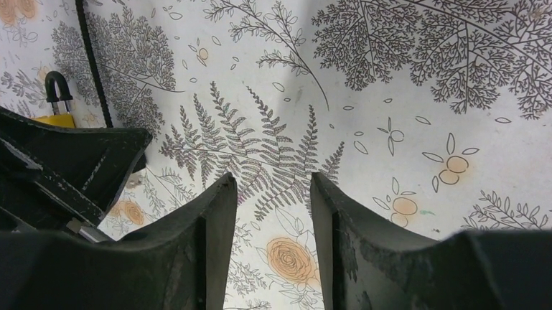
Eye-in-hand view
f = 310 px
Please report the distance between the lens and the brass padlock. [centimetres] 28.4 centimetres
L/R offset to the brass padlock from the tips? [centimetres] left 20.4 centimetres
